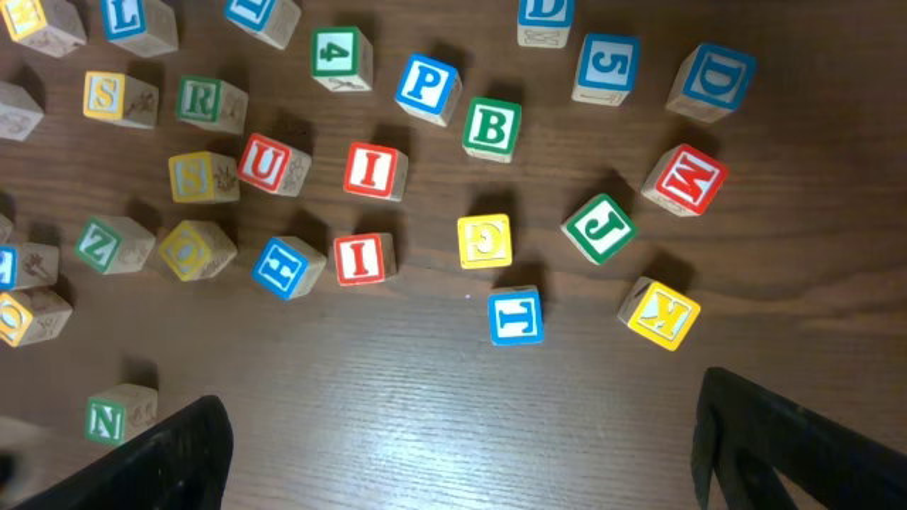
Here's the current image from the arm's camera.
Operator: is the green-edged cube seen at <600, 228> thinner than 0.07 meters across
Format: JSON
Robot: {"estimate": true}
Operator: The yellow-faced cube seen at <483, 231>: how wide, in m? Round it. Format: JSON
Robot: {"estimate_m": 0.03}
